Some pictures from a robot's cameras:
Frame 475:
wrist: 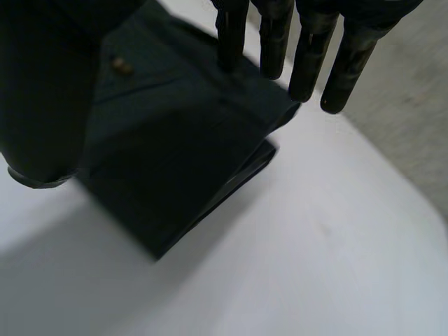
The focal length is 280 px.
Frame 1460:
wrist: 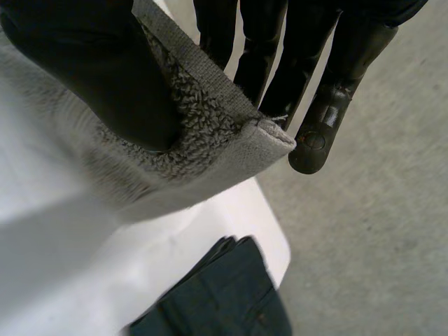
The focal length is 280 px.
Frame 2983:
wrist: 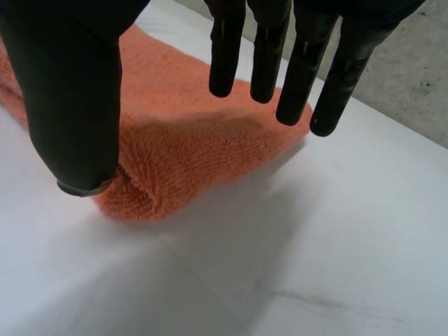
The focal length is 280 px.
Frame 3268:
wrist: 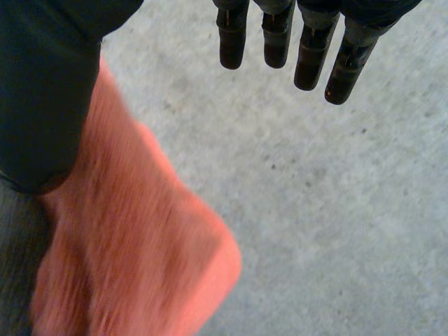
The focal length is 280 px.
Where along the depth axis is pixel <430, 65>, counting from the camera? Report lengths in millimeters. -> 483 millimeters
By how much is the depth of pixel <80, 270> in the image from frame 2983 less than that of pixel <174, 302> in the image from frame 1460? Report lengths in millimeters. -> 215 millimeters
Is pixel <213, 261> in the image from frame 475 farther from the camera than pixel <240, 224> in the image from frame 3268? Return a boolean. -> false
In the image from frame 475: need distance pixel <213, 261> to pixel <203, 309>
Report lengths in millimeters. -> 34 millimeters
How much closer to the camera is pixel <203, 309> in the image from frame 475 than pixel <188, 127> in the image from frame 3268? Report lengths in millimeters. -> 401 millimeters
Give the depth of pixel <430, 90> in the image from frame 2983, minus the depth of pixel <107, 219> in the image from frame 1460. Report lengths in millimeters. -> 130 millimeters
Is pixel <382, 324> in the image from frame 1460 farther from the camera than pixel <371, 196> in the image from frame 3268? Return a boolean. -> true
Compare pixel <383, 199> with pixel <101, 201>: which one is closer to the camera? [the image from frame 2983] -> pixel <101, 201>
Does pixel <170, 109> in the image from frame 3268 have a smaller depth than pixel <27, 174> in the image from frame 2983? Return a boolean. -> false
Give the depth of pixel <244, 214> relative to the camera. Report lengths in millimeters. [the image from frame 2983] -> 174 millimeters
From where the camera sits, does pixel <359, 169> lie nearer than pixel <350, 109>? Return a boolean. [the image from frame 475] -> true
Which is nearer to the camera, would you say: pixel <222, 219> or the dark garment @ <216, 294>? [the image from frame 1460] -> the dark garment @ <216, 294>
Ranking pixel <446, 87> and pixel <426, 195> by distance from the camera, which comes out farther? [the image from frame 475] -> pixel <426, 195>
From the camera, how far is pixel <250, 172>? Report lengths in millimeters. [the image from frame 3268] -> 557 millimeters
